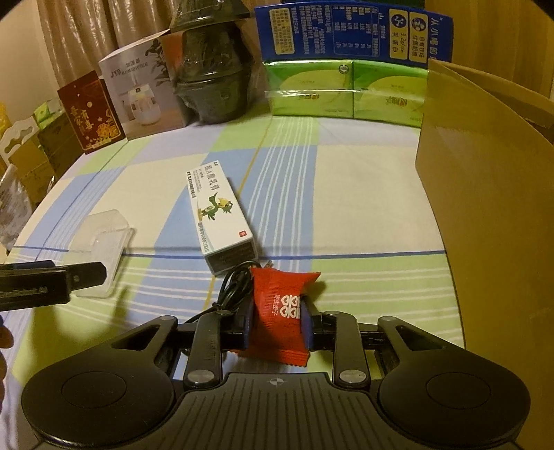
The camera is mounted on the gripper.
On the screen, to get to the red snack packet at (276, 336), which vertical direction does the cardboard box at (225, 238) need to take? Answer in JSON.

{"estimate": "down"}

From this view, does the cardboard box at (225, 238) appear wider than 50 millimetres? Answer in JSON.

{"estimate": false}

